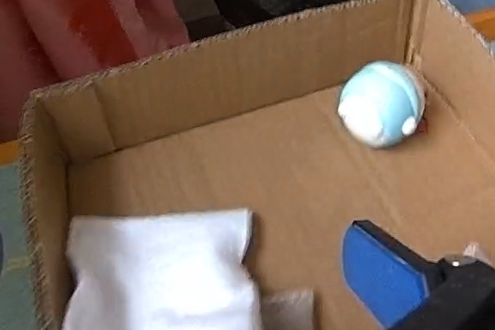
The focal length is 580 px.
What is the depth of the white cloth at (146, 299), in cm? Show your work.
Actual size: about 8.4 cm
Opposite edges: (66, 304), (259, 294)
Size in pixels = sqrt((259 - 66)^2 + (304 - 294)^2) = 193 px
Depth = focal length * actual size / size in pixels = 580 * 8.4 / 193 = 25.2 cm
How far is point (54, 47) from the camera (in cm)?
70.1
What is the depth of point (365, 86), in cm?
30.6
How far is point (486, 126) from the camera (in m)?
0.30
